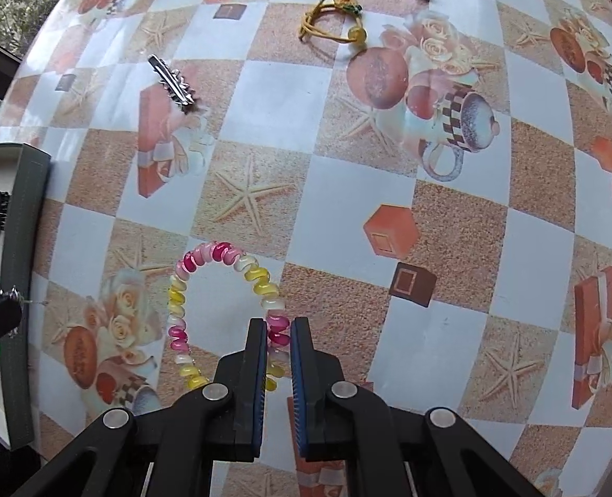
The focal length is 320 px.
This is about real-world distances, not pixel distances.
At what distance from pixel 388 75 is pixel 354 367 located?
0.188m

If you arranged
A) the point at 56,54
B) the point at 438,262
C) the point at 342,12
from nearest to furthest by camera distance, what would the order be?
the point at 438,262
the point at 342,12
the point at 56,54

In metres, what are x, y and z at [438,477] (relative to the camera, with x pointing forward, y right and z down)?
(0.049, 0.028, 0.046)

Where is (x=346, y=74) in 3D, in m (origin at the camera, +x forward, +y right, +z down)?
(0.194, 0.029, -0.116)

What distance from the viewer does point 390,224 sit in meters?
0.183

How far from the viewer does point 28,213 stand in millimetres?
196

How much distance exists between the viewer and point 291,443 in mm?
177

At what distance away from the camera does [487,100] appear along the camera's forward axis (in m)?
0.181

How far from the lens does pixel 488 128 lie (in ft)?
0.591

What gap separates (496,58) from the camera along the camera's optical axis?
0.600 feet

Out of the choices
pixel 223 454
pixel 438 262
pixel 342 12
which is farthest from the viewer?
pixel 342 12

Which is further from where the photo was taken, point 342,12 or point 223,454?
point 342,12

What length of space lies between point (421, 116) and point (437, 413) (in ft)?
0.584

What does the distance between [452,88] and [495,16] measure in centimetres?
10.9

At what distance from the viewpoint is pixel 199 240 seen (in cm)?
19.5

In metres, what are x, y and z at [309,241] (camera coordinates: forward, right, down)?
(0.187, 0.002, -0.004)

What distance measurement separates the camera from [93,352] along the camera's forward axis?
196 mm

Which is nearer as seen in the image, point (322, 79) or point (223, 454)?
point (223, 454)

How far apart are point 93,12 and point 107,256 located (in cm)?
29.2

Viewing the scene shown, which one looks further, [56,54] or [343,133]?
[56,54]

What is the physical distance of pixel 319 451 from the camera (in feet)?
0.209

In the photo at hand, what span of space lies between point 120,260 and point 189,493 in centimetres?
19.6

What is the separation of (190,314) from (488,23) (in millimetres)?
320
